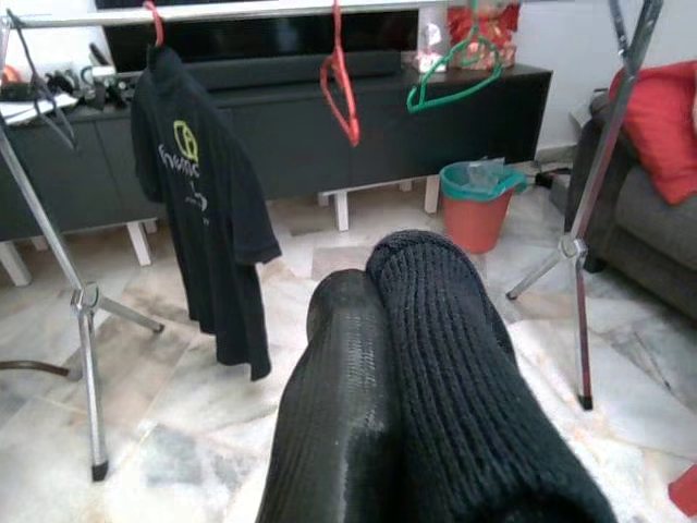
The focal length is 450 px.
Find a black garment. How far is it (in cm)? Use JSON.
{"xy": [192, 166], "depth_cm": 72.8}
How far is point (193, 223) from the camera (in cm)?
81.5
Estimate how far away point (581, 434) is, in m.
0.957
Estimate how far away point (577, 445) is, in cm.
93.5
